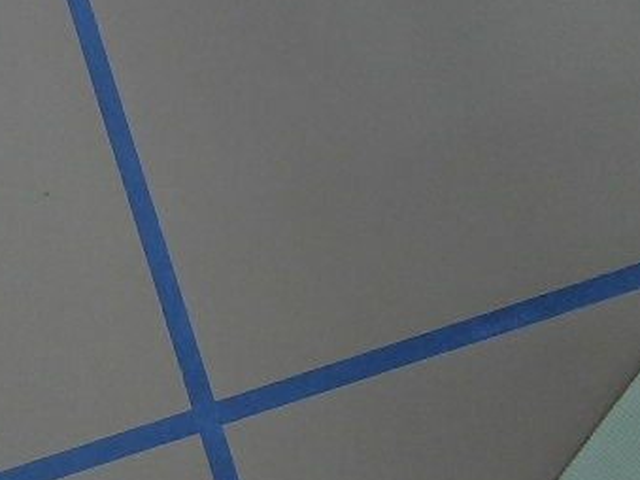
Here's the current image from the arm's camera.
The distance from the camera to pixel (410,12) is 39.3 cm.
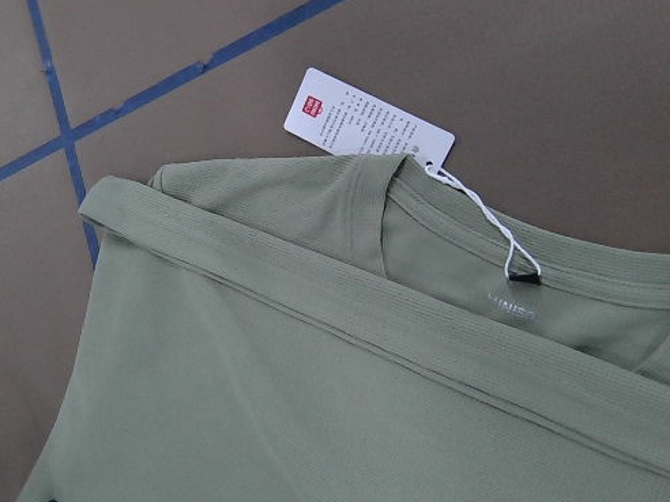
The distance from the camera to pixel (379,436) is 36.3 cm.
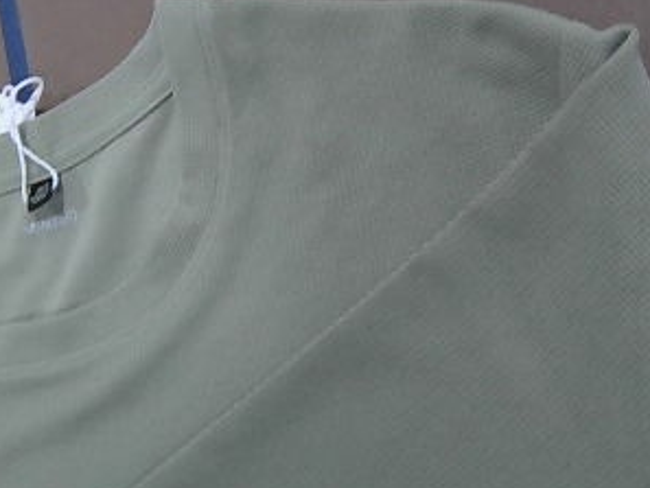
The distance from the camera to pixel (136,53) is 41.3 cm.
